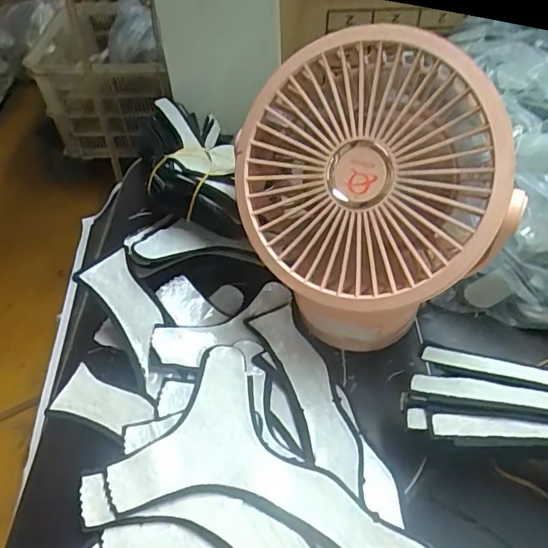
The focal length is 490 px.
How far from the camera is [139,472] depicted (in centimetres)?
23.9

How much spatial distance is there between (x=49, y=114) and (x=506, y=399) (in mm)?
1375

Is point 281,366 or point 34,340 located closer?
point 281,366

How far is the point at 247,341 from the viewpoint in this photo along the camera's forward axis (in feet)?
0.975

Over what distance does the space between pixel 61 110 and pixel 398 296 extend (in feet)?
4.060

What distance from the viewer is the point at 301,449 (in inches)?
10.25

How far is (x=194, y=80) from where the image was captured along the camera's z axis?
19.65 inches

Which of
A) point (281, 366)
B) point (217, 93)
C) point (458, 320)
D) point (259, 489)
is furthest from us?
point (217, 93)

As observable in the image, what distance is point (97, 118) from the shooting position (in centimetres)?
116.7

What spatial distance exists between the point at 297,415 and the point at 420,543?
8.5 cm

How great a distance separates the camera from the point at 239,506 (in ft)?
0.772

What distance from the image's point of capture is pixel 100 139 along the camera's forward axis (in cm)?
123.3

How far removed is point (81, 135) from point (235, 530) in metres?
1.226

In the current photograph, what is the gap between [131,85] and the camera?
44.36 inches

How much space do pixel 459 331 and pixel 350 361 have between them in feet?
0.248

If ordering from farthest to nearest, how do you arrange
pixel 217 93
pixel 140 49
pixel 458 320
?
1. pixel 140 49
2. pixel 217 93
3. pixel 458 320

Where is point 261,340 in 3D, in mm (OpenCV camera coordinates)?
(-7, 40, 298)

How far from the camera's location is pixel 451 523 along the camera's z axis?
0.757 feet

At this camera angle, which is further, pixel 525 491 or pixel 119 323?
pixel 119 323

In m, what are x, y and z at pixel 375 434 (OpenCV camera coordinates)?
(0.055, 0.087, 0.268)

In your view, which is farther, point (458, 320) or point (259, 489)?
point (458, 320)

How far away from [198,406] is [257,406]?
33 mm

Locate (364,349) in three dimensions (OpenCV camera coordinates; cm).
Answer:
(5.6, 4.6, 30.2)
